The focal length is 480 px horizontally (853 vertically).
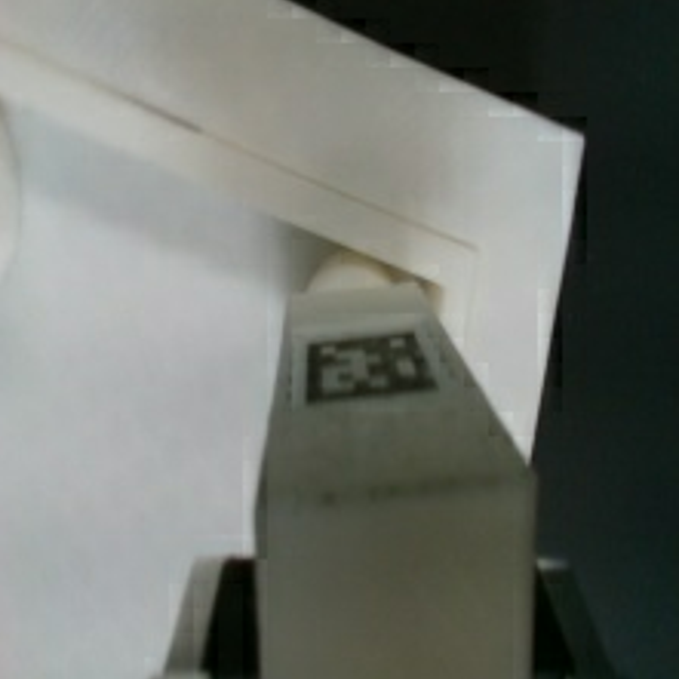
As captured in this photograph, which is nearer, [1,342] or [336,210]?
[336,210]

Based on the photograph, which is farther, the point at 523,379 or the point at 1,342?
the point at 1,342

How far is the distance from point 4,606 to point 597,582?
0.633 ft

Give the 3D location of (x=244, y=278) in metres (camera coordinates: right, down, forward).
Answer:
(-0.028, -0.010, 0.144)

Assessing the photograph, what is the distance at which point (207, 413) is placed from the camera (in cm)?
14.9

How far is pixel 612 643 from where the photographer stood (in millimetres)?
162

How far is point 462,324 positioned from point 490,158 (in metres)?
0.024

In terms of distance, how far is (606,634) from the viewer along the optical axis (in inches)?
6.36

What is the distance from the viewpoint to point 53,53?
0.118m

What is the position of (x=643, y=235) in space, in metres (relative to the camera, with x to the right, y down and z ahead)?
(0.091, -0.018, 0.145)

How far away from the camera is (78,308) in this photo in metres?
0.145

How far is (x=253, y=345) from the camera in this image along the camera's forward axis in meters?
0.147

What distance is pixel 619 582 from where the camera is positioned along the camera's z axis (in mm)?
159

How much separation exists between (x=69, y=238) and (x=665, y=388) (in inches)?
7.17

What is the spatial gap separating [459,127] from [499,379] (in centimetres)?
3.8

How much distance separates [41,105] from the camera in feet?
0.403
